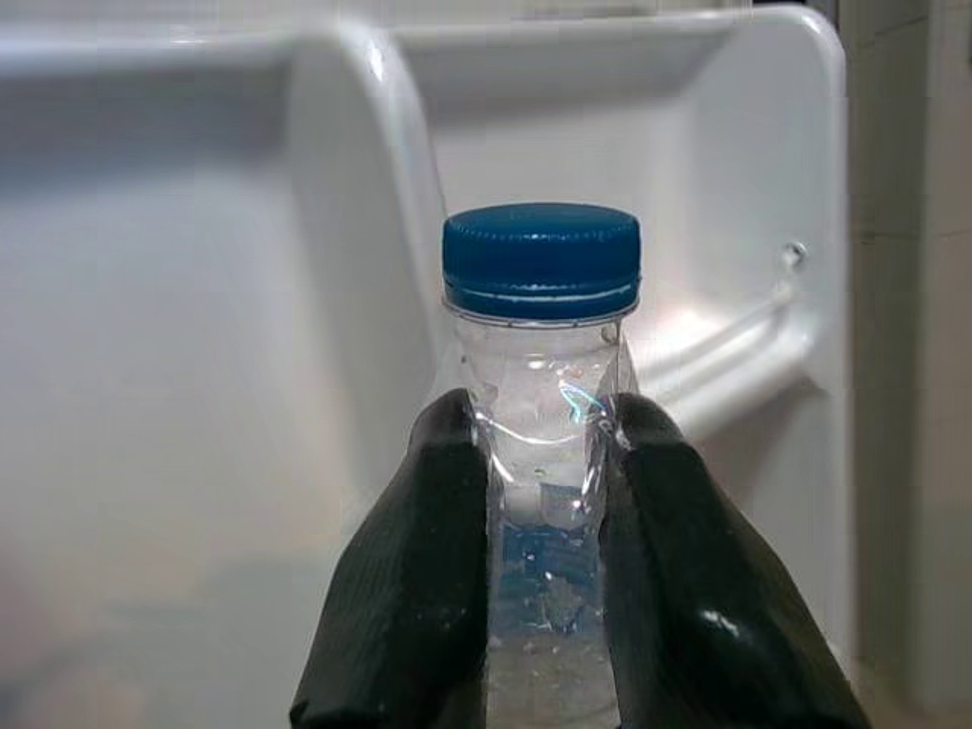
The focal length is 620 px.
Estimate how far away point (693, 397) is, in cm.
22.0
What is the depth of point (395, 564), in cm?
6.3
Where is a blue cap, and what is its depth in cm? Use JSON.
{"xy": [541, 260], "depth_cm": 7.9}
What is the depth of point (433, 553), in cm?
6.4
